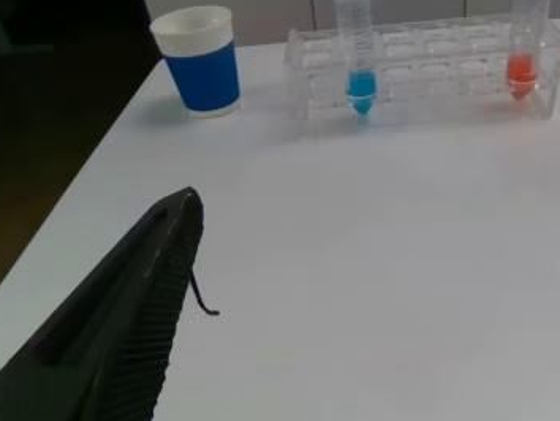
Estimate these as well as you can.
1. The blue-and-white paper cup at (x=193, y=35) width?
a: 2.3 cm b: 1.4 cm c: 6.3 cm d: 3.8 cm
c
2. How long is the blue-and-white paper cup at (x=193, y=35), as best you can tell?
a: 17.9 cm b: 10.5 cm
b
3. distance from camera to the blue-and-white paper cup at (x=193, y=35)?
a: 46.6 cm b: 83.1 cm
a
